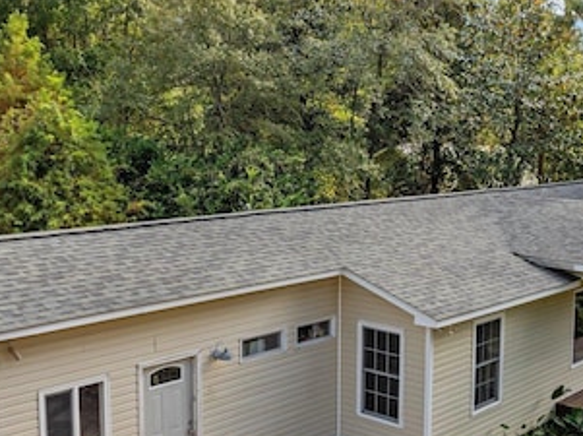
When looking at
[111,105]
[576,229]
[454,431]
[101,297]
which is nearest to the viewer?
[101,297]

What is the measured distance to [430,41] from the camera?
72.2 ft

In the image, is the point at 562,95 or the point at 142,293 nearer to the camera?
the point at 142,293

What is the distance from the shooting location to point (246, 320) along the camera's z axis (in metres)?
9.97

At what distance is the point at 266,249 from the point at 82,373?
3.39 m

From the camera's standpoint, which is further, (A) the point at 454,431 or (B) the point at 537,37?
(B) the point at 537,37

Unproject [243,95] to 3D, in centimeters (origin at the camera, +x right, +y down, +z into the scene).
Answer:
(-128, -328, 2153)

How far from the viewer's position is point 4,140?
18658mm

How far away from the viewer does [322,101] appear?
71.8ft

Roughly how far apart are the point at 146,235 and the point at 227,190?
30.1ft

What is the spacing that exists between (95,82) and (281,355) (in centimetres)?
1784

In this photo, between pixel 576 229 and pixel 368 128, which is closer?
pixel 576 229

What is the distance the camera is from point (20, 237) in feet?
33.5

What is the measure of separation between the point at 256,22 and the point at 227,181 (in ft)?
13.8

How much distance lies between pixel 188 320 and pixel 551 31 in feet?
63.0

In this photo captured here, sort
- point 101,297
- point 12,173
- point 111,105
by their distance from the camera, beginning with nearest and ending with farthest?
point 101,297 < point 12,173 < point 111,105

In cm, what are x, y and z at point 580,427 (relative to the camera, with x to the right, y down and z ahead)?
(453, 329, 1200)

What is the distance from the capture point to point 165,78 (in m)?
21.5

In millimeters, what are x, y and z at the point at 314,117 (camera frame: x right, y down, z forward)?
(676, -2810, 22190)

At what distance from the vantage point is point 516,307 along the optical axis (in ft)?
37.5

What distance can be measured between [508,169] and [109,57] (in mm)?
13530

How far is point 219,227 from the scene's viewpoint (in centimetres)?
1190

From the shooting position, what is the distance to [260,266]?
10205 millimetres
